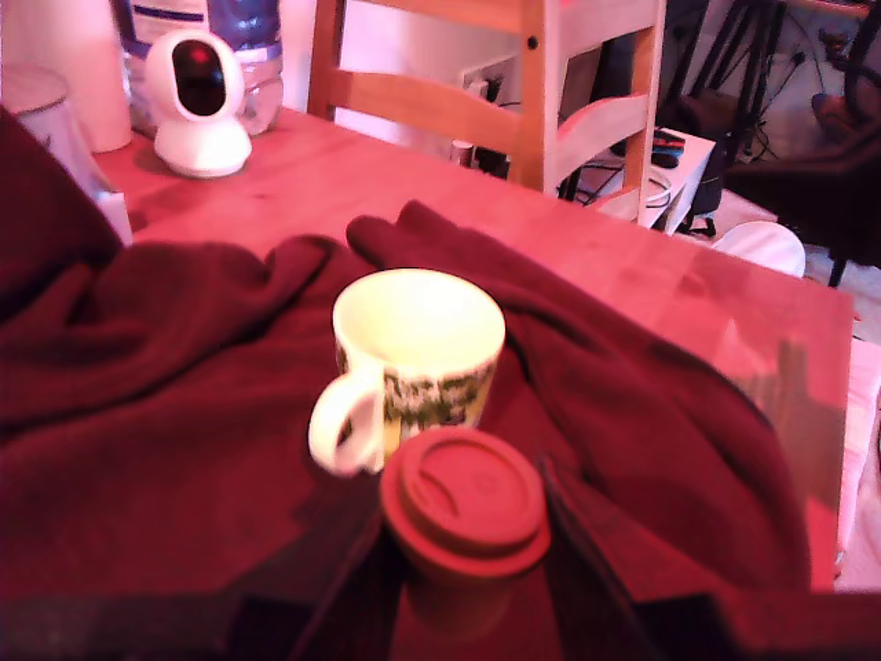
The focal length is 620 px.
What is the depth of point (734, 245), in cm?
180.7
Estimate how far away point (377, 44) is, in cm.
100.3
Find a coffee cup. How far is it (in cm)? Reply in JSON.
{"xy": [417, 331], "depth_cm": 33.8}
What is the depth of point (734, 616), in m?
0.05
